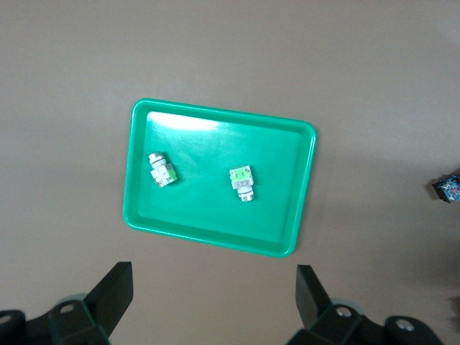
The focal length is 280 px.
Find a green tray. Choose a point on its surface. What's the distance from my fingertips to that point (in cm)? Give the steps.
Where the fingertips would meet: at (214, 280), depth ≈ 16.4 cm
Green tray: at (205, 141), depth ≈ 52.9 cm
Ahead = object depth - fingertip depth = 52.9 - 16.4 = 36.5 cm
Right of the fingertips ≈ -4.1 cm
Down from the fingertips ≈ -12.6 cm
Distance = √(ahead² + right² + down²) = √(36.5² + (-4.1)² + (-12.6)²) = 38.8 cm
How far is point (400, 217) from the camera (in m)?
0.508
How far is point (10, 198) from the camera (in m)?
0.595
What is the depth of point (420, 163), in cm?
49.1
